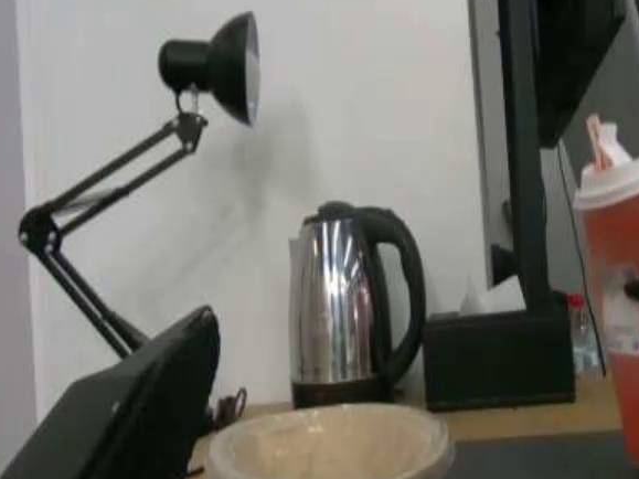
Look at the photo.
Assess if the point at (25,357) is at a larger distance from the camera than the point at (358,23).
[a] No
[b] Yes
b
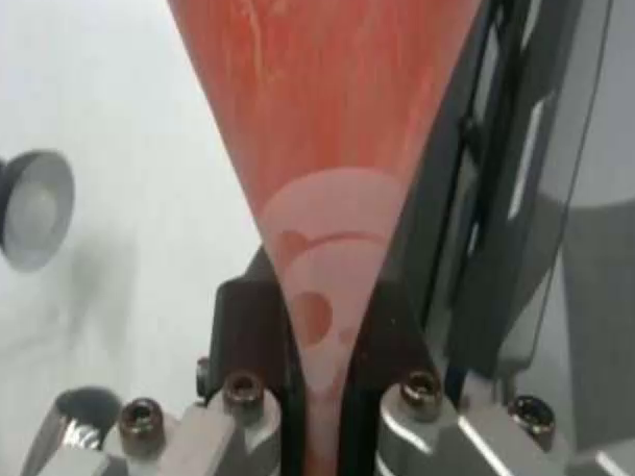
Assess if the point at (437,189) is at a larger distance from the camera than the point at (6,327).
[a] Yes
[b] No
b
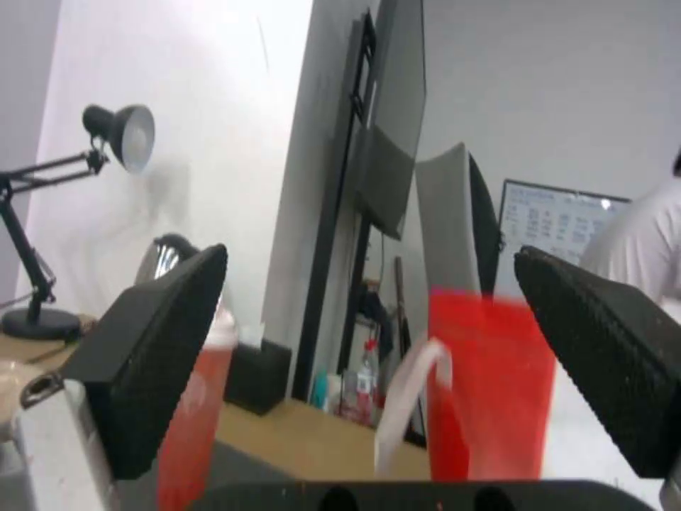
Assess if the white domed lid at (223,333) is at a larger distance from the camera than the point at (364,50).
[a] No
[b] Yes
a
